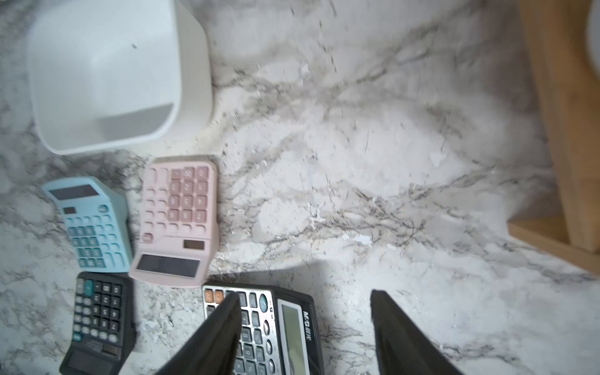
Is the part of the white storage box at (119, 67) lost if only the left half of the frame is kept?
no
To tow the pink calculator at (178, 246) toward the nearer side edge of the picture, do you pull it left?
yes
If each object's y is its pixel distance from the top edge of the image, which is nearer zero, the black calculator at (103, 341) or the light blue calculator at (92, 207)?
the light blue calculator
